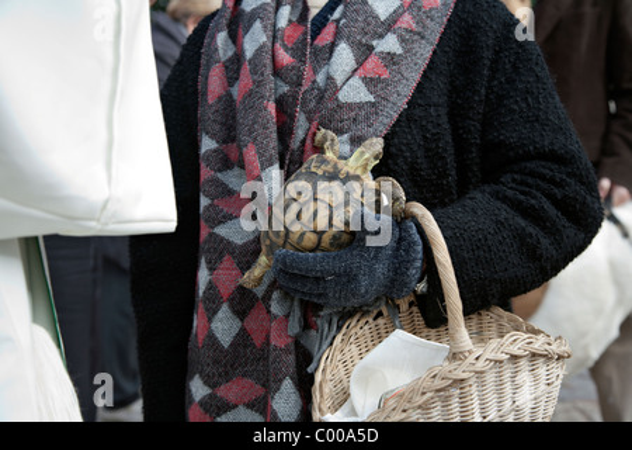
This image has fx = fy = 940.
Is the blue knitted glove small enough across to fit a 64 mm opening? Answer yes or no.
Answer: No
Give me the width of the wicker basket at (469, 369), please.
Answer: Roughly 289 mm
